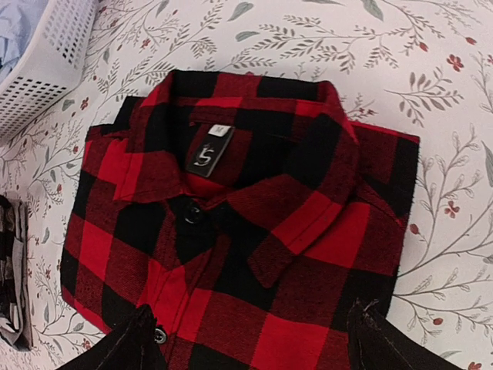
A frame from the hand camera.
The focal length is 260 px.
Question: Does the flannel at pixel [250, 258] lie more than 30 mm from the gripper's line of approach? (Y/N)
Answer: N

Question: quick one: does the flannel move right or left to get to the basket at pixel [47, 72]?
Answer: left

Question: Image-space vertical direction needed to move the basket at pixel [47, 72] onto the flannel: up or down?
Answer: down

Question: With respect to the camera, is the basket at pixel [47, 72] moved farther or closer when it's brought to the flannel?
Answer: closer

